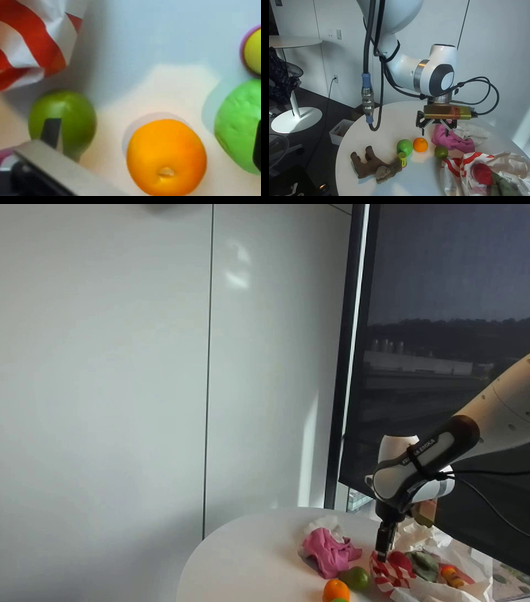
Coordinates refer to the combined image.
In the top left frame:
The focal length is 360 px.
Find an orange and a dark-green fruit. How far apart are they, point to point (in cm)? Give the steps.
Orange: at (167, 157), depth ≈ 32.7 cm
Dark-green fruit: at (71, 119), depth ≈ 32.3 cm
Offset in the image plane ≈ 9.4 cm
Depth offset = 32.7 - 32.3 = 0.4 cm
Straight-line distance = √(offset in the image plane² + depth offset²) = √(9.4² + 0.4²) = 9.4 cm
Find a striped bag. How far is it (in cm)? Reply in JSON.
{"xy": [12, 30], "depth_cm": 30.9}
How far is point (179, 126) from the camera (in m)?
0.34
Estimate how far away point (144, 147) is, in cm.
33.5
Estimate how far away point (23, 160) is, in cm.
11.3
